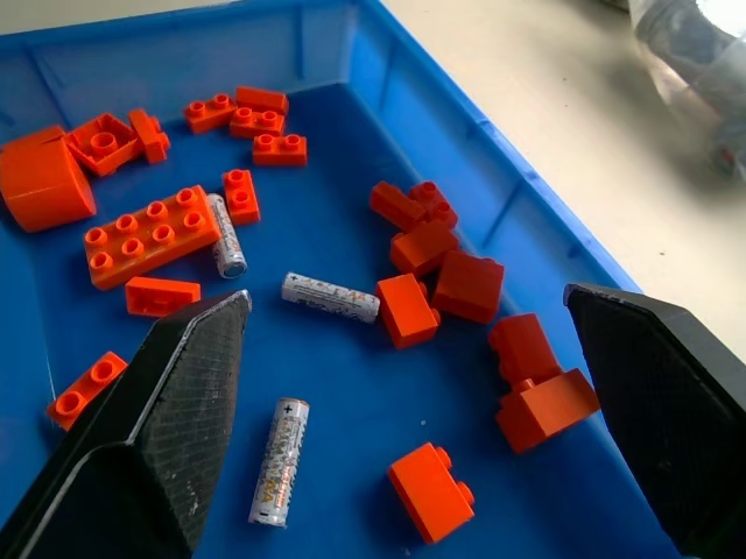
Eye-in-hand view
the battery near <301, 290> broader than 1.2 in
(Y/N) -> N.
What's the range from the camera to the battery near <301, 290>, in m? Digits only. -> 0.210
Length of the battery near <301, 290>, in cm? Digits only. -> 4.5
